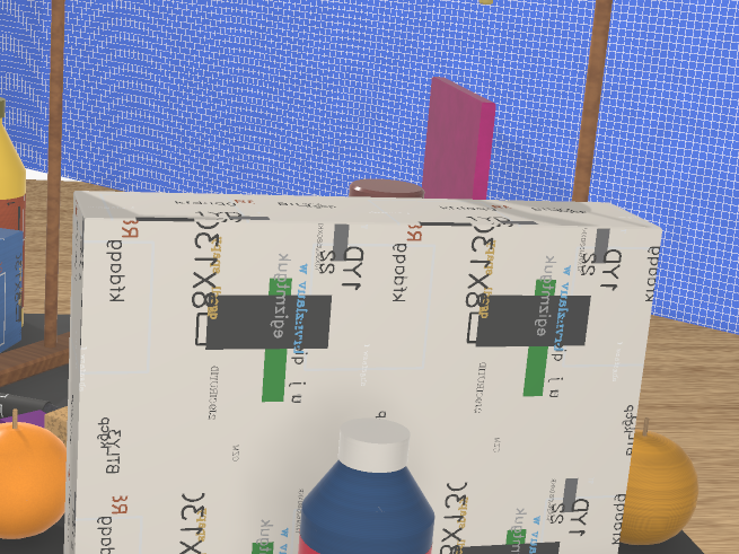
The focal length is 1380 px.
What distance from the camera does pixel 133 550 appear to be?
626 mm

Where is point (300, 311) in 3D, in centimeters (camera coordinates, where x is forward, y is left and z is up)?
(61.8, 3.1, -1.6)

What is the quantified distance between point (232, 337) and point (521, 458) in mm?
159

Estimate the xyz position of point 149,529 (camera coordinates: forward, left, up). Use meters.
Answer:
(0.626, 0.100, -0.115)

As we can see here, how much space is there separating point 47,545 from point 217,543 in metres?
0.133

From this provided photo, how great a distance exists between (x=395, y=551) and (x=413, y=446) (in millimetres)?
85

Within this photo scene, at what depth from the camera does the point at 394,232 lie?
621mm

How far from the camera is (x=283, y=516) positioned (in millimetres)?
643

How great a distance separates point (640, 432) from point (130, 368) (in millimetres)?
318

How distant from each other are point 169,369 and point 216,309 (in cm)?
3.3

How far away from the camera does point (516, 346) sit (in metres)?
0.653

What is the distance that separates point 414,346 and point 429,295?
0.025m

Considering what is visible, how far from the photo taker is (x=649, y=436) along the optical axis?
77.8 centimetres

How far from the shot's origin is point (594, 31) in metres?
0.758

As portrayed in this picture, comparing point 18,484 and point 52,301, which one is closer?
point 18,484

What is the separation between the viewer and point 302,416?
0.632 metres

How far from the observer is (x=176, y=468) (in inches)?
24.47

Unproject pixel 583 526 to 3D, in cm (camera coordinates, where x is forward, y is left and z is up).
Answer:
(69.1, -10.7, -12.4)

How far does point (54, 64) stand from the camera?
0.949 metres
